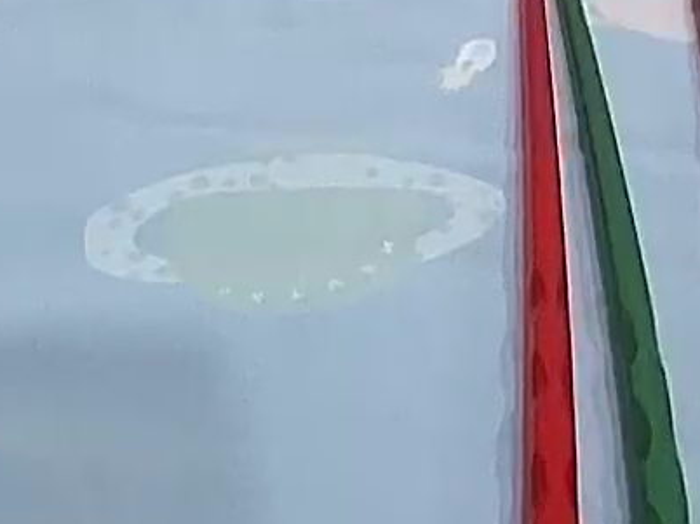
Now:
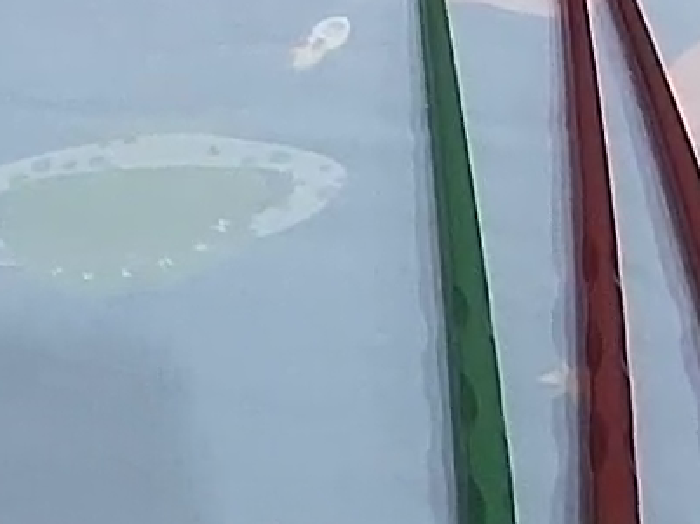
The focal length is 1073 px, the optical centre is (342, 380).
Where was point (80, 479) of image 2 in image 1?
[262, 502]
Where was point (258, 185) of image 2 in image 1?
[419, 207]
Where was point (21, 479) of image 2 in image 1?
[201, 502]
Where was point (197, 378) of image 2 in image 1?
[374, 401]
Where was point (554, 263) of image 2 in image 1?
out of view
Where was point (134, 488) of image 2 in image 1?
[318, 511]
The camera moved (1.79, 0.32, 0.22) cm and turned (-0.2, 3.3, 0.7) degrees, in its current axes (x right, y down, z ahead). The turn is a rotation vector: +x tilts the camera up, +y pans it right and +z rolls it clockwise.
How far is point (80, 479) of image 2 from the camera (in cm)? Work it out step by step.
In image 1: (262, 502)
Lens distortion: small
Without the rotation = (262, 502) rotated by (0.2, -3.3, -0.7) degrees = (201, 500)
Disparity in x = 201 − 80 = 121 px
Pixels from centre = 201 − 342 = -141 px
Depth = (focal length × move right − pixels from centre × move ahead) ÷ disparity = (1073 × 1.79 − (-141) × 0.22) ÷ 121 = (1920.67 − (-31.02)) ÷ 121 = 1951.69 ÷ 121 = 16.1 cm
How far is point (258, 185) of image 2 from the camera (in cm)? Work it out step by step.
In image 1: (419, 207)
Lens distortion: small
Without the rotation = (419, 207) rotated by (0.2, -3.3, -0.7) degrees = (355, 203)
Disparity in x = 355 − 258 = 97 px
Pixels from centre = 355 − 342 = 13 px
Depth = (focal length × move right − pixels from centre × move ahead) ÷ disparity = (1073 × 1.79 − 13 × 0.22) ÷ 97 = (1920.67 − 2.86) ÷ 97 = 1917.81 ÷ 97 = 19.8 cm
